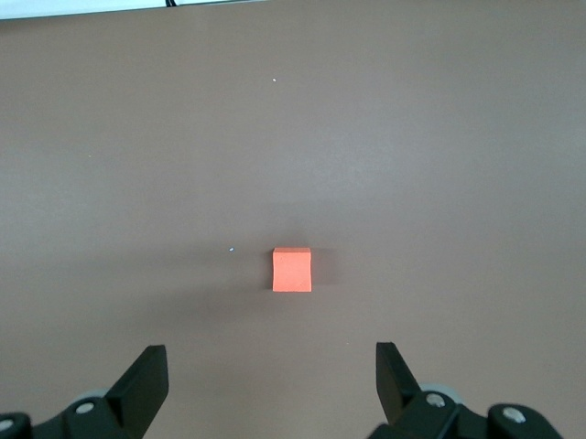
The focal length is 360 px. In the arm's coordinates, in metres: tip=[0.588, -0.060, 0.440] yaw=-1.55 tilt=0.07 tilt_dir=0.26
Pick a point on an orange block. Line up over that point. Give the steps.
Orange block: at (291, 261)
Spot straight below the gripper: (291, 243)
Gap right in the image ≈ 0.002 m
Gap up in the image ≈ -0.021 m
Image right, in the arm's axes = (cos(yaw), sin(yaw)) = (cos(-1.55), sin(-1.55)) = (0.021, -1.000)
Image up, in the arm's axes = (-sin(yaw), cos(yaw)) = (1.000, 0.021)
Move = gap right × image right + gap up × image up = 0.002 × (0.021, -1.000) + (-0.021) × (1.000, 0.021) = (-0.021, -0.002) m
New position = tip + move = (0.588, -0.060) + (-0.021, -0.002) = (0.567, -0.062) m
Distance to move = √((-0.021)² + (-0.002)²) = 0.021 m
Already lined up (within 0.02 m)? 0.021 ≥ 0.02, so no
